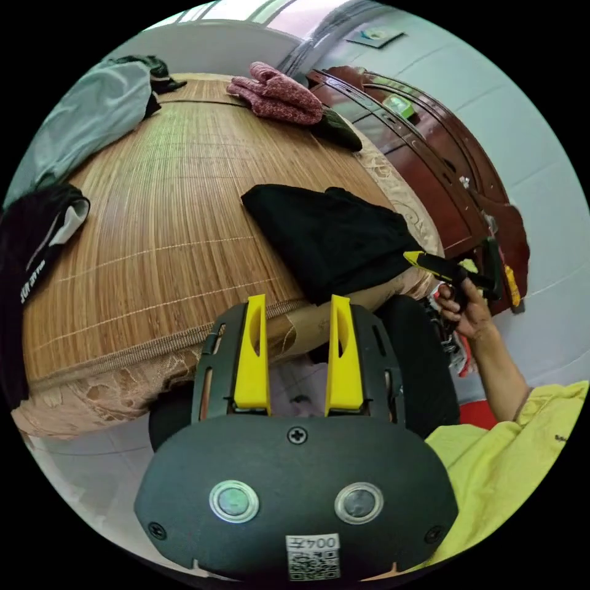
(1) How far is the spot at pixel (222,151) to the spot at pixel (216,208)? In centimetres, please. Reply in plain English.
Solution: From the spot at pixel (222,151) to the spot at pixel (216,208) it is 18.6 centimetres.
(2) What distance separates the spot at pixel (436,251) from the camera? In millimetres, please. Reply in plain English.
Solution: The spot at pixel (436,251) sits 581 millimetres from the camera.
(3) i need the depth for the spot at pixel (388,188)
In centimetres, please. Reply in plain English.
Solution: The depth of the spot at pixel (388,188) is 63.3 centimetres.
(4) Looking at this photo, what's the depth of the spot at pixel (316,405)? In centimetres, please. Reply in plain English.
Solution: The z-distance from the camera to the spot at pixel (316,405) is 79.7 centimetres.
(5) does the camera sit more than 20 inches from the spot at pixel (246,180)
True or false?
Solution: false
